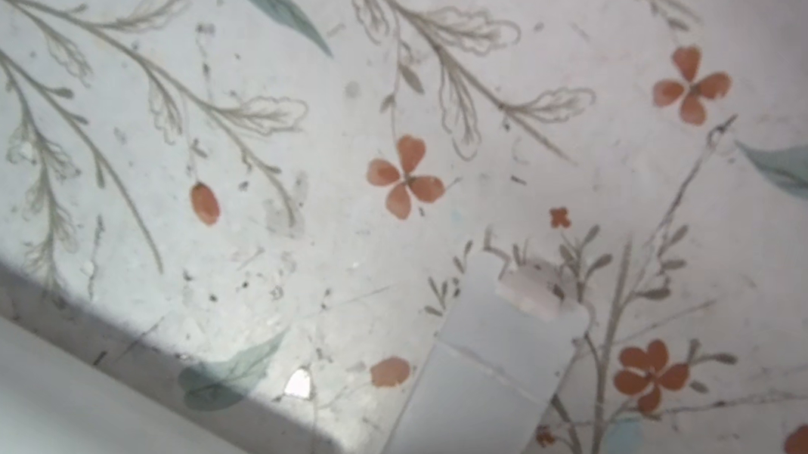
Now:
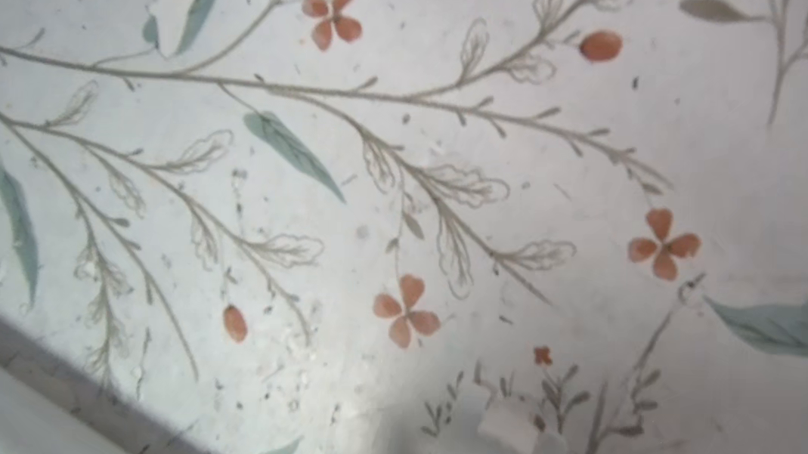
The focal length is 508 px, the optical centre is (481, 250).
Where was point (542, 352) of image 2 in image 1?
[559, 213]
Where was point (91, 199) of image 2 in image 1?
[24, 68]
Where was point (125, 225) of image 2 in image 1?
[67, 96]
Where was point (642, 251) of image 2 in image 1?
[667, 95]
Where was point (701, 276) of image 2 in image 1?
[731, 118]
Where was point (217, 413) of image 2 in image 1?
[186, 309]
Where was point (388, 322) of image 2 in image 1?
[384, 191]
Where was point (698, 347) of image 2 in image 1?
[728, 196]
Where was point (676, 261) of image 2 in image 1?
[704, 104]
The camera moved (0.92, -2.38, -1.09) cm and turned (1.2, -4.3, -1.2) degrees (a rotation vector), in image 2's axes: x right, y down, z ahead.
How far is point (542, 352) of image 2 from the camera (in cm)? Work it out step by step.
Match in image 1: (559, 213)
Lens distortion: small
Without the rotation = (559, 213) rotated by (-1.2, 4.3, 1.2) degrees = (599, 225)
Disparity in y = 225 − 352 = -127 px
Pixels from centre = 225 − 250 = -25 px
Depth = (focal length × move down − pixels from centre × move ahead) / disparity = (508 × (-2.38) − (-25) × (-1.09)) / (-127) = (-1209.04 − 27.25) / (-127) = -1236.29 / (-127) = 9.7 cm
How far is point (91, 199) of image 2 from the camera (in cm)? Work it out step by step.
Match in image 1: (24, 68)
Lens distortion: small, but non-square pixels can throw off triangulation
Depth by eye ≈ 12.4 cm
